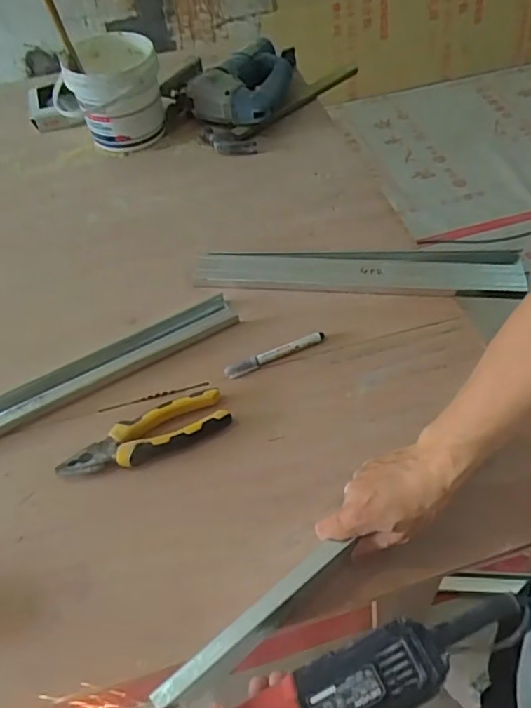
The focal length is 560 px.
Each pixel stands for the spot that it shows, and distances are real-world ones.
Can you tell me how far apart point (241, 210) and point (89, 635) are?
1.972 ft

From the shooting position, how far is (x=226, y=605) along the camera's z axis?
0.53m

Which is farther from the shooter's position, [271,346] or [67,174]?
[67,174]

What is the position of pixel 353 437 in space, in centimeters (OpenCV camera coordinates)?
(9.9, 9.4, 62.5)

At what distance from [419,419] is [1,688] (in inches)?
19.05

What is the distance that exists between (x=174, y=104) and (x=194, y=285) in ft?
1.30

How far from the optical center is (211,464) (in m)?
0.62

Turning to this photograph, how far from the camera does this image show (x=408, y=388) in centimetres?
65.8

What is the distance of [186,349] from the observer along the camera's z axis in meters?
0.71

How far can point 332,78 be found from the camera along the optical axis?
102.6 centimetres

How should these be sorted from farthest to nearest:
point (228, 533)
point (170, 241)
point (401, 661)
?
point (170, 241)
point (228, 533)
point (401, 661)

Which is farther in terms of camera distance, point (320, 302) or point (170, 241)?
point (170, 241)

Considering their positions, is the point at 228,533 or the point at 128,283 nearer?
the point at 228,533

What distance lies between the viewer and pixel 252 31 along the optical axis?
80.74 inches

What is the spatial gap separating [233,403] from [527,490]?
330mm

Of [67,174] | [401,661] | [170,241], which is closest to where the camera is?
[401,661]

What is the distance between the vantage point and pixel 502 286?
0.72m

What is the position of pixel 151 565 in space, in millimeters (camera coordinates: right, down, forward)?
(-115, 214, 566)

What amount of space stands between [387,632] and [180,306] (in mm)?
497

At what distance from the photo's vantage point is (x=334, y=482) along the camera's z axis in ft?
1.93

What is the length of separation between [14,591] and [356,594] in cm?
33.5

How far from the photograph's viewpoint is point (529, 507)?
55.3 cm

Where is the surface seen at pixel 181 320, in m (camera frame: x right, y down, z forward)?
(-0.110, -0.044, 0.734)
